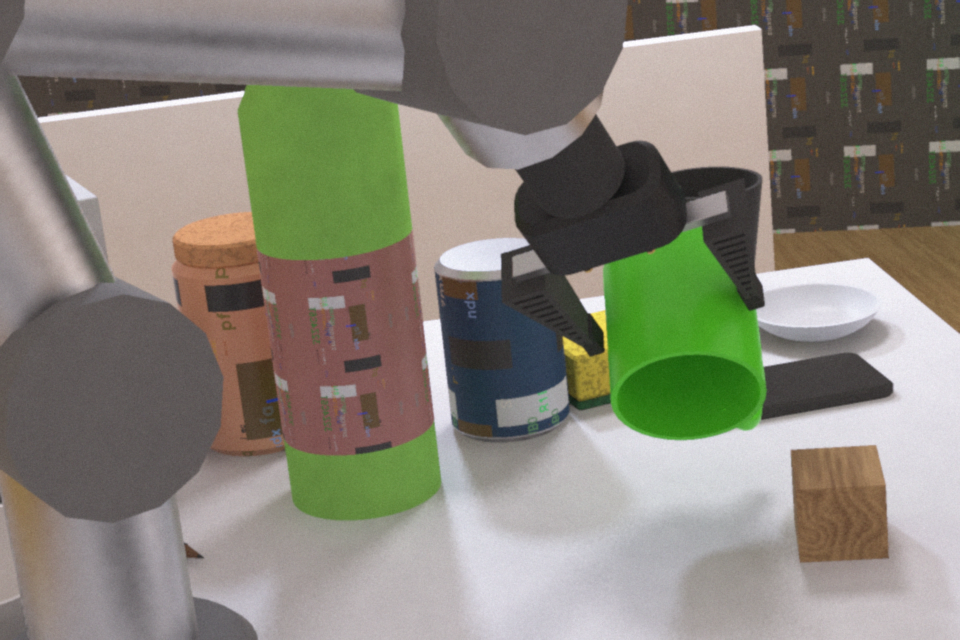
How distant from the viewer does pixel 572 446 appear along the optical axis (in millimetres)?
1206

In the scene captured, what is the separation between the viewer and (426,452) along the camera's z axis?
3.761ft

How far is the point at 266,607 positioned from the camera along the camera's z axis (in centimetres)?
104.2

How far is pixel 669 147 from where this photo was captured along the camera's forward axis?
1.760m

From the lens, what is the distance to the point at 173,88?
171.31 inches

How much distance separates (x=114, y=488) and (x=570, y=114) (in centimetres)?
25.3

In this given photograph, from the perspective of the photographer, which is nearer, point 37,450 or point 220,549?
point 37,450

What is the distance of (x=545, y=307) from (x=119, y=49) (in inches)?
12.31

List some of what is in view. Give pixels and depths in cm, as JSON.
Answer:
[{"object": "can", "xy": [496, 351], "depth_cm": 119.9}, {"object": "mug", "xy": [680, 321], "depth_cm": 103.9}]

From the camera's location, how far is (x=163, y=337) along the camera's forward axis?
2.786 feet

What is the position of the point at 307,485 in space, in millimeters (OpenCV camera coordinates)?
(-98, 94, 1141)

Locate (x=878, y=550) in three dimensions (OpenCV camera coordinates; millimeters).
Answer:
(203, 117, 1023)

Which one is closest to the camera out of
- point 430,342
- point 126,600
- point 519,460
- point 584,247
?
point 126,600

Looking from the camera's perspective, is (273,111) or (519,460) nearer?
(273,111)

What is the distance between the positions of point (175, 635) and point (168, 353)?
0.140 metres

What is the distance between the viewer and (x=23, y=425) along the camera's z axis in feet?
2.698

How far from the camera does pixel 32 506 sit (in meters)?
0.871

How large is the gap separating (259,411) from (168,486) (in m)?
0.362
